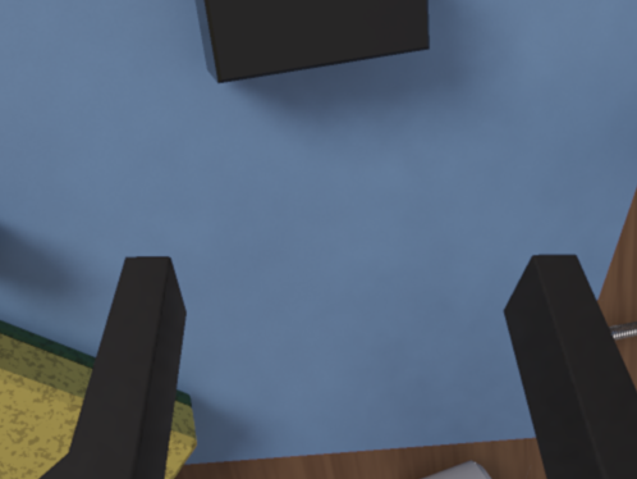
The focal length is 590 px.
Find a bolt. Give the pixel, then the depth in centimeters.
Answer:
(636, 328), 26.1 centimeters

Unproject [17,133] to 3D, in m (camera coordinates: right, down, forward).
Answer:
(-0.086, -0.030, 0.165)

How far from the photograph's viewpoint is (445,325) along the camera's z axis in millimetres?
239

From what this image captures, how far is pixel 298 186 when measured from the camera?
0.196 meters

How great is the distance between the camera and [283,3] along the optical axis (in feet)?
0.478

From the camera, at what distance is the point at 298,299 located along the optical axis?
0.214 metres

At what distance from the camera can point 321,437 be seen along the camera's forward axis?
0.243m

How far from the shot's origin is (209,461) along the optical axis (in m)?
0.232

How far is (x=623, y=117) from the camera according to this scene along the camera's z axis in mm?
223

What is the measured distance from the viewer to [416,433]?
258mm

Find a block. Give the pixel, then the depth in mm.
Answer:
(311, 0), 147 mm

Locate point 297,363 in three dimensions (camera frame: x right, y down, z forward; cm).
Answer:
(-0.8, 4.6, 22.5)
